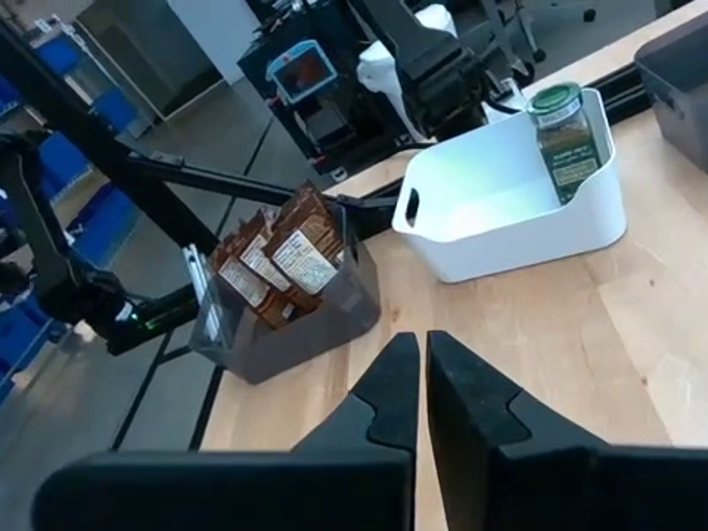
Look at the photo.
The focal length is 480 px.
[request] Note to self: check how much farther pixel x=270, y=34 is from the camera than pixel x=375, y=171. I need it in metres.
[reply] around 1.76 m
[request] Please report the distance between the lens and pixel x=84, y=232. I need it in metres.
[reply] around 3.82 m
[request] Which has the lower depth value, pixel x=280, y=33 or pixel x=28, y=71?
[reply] pixel x=28, y=71
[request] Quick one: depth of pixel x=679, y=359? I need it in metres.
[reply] around 0.30 m
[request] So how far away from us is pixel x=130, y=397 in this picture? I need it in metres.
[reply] around 2.48 m
